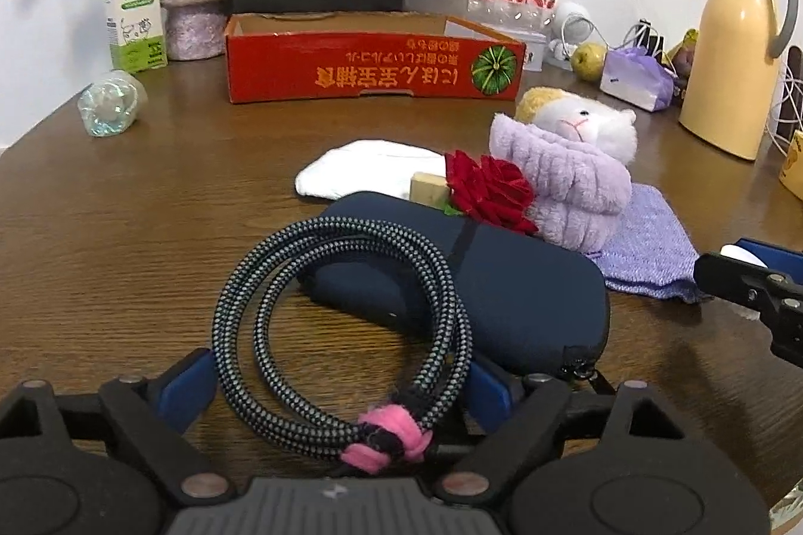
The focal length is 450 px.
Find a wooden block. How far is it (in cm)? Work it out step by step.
Position in the image: (429, 189)
Endpoints: (410, 186), (449, 195)
Size in pixels = sqrt((449 - 410)^2 + (195 - 186)^2) = 40 px
Real size ≈ 2.1 cm
Depth = focal length * real size / size in pixels = 450 * 2.1 / 40 = 23.6 cm
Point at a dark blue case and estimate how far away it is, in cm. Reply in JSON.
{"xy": [535, 299], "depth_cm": 16.1}
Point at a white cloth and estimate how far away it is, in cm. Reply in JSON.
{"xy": [363, 165], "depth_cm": 27.7}
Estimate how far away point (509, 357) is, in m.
0.151
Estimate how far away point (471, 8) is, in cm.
66.1
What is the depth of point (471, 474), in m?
0.063
